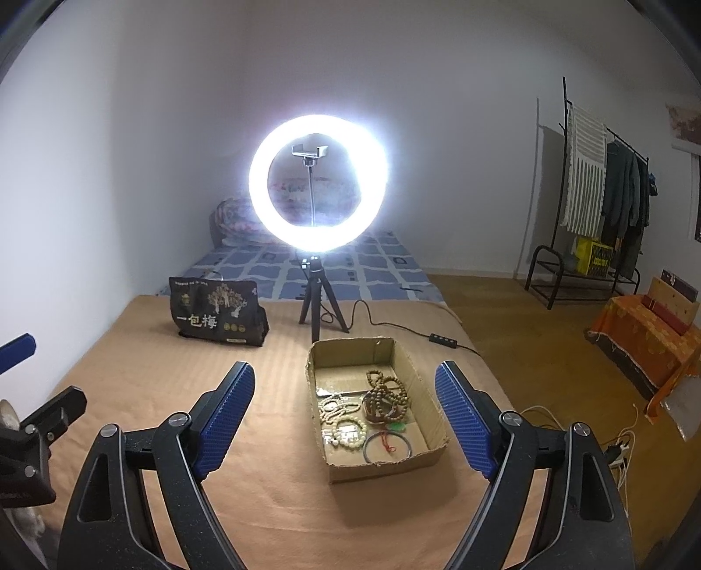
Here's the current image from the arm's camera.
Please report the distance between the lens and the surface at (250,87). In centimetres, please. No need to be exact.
roughly 129 cm
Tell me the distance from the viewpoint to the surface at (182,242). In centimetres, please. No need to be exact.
roughly 97 cm
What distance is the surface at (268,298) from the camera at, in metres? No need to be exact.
roughly 0.80 m
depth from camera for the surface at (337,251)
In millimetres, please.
roughly 1257 mm
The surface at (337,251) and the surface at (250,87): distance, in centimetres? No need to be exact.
roughly 127 cm
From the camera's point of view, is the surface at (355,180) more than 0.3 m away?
yes
